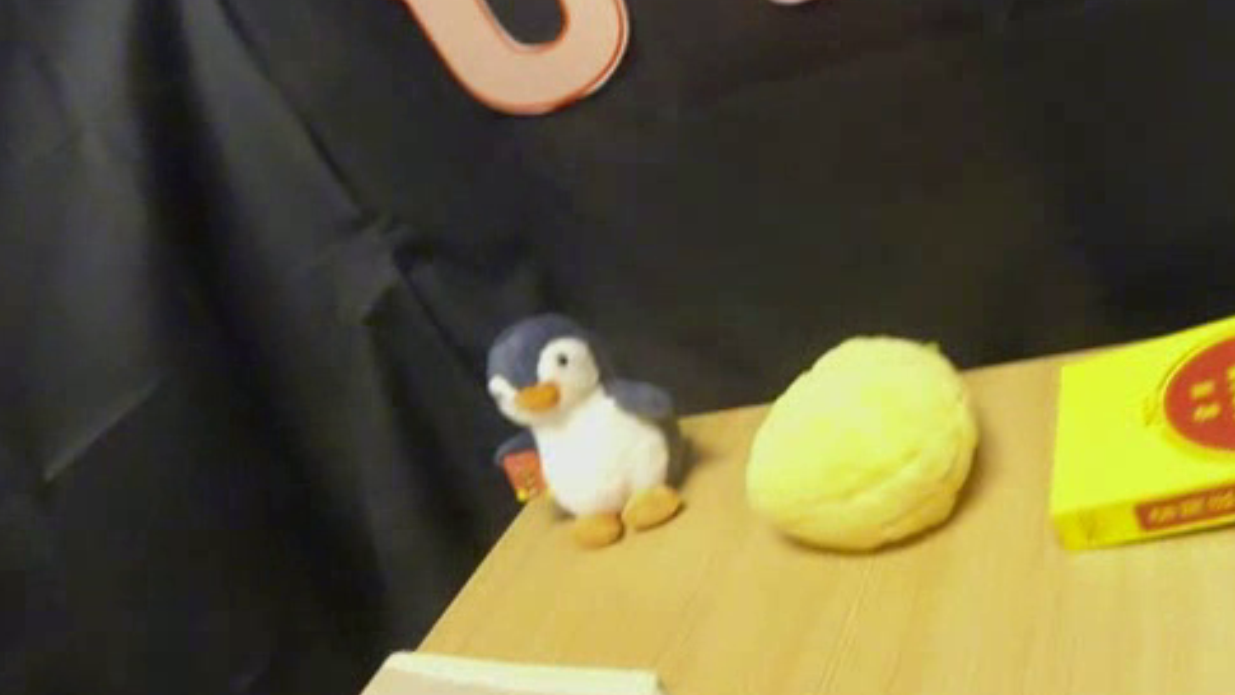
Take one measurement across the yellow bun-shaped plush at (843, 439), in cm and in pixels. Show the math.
True span ≈ 15.2 cm
Opposite edges: (760, 426), (971, 461)
Apparent span = sqrt((971 - 760)^2 + (461 - 426)^2) = 214 px
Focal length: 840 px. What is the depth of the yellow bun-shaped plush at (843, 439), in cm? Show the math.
Distance = focal length * true span / apparent span = 840 * 15.2 / 214 = 59.7 cm
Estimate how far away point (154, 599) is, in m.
0.875
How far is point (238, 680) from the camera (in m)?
0.944
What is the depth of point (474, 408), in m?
1.195
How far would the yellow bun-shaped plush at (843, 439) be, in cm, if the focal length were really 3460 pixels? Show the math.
Distance = focal length * true span / apparent span = 3460 * 15.2 / 214 = 245.8 cm
